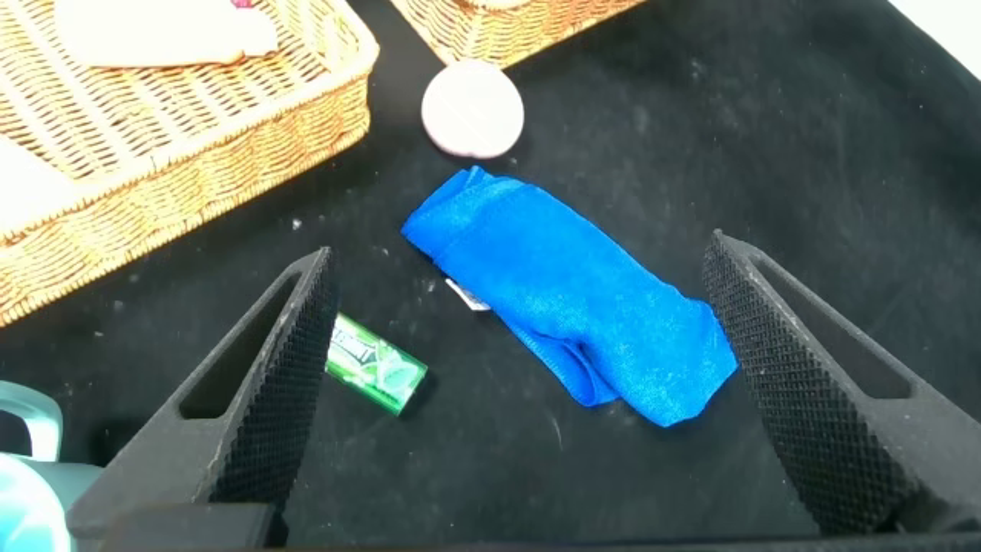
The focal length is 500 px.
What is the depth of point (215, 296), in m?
0.279
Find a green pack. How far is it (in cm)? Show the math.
Pixel: (370, 362)
Opposite edges: (356, 386), (384, 340)
Size in the image = sqrt((384 - 356)^2 + (386 - 340)^2) = 54 px
Physical size: about 2.8 cm
Depth = focal length * physical size / size in the image = 500 * 2.8 / 54 = 25.9 cm
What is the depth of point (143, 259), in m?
0.277
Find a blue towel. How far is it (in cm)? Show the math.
Pixel: (629, 342)
Opposite edges: (427, 201), (709, 399)
Size in the image = sqrt((709 - 427)^2 + (399 - 201)^2) = 345 px
Physical size: about 19.8 cm
Depth = focal length * physical size / size in the image = 500 * 19.8 / 345 = 28.7 cm
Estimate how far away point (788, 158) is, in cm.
43.2
